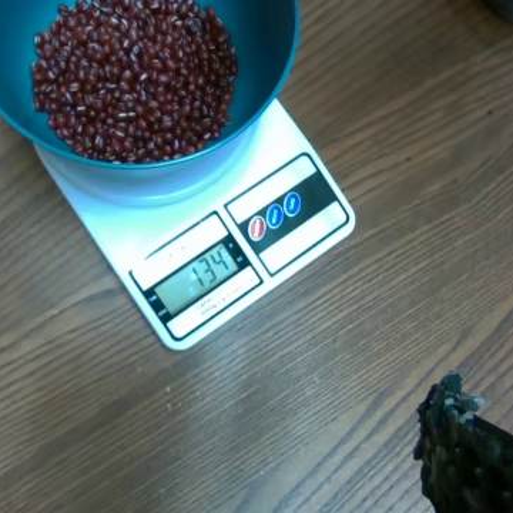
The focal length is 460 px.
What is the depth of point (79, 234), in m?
0.308
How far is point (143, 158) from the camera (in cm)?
26.4
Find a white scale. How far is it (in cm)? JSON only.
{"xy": [208, 228], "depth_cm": 29.3}
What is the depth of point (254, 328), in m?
0.307
